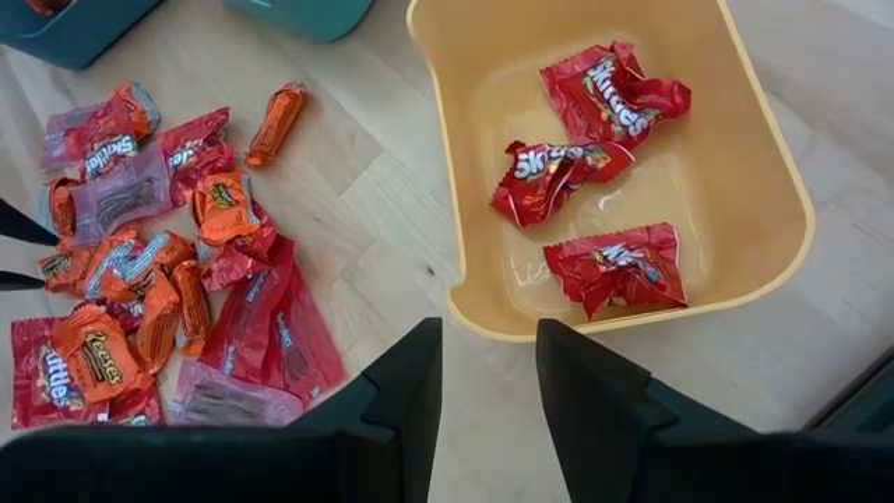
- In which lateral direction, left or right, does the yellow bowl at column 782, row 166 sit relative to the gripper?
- right
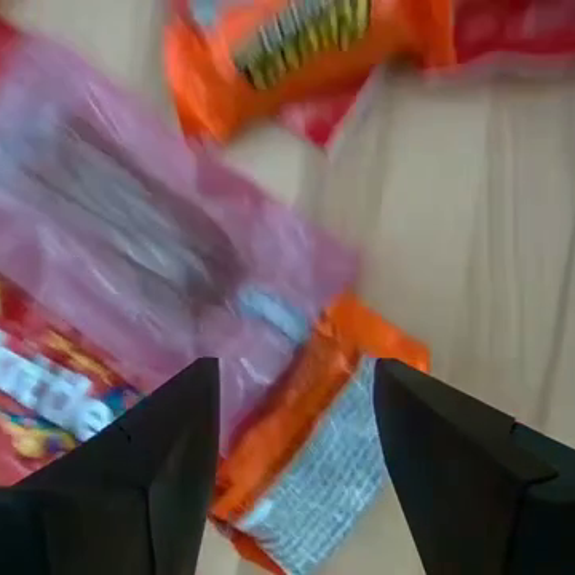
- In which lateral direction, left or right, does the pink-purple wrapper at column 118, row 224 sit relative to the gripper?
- left
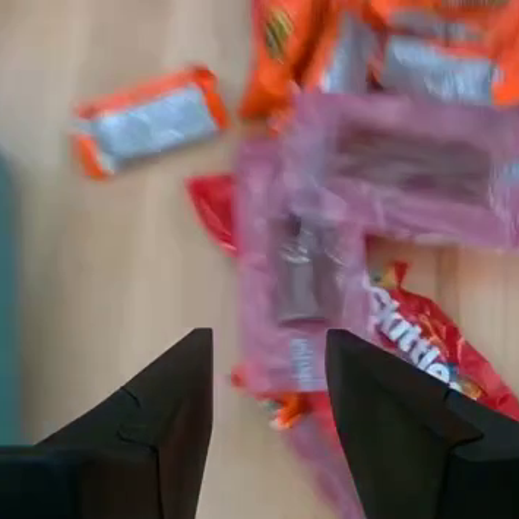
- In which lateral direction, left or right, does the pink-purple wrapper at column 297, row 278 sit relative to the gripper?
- right
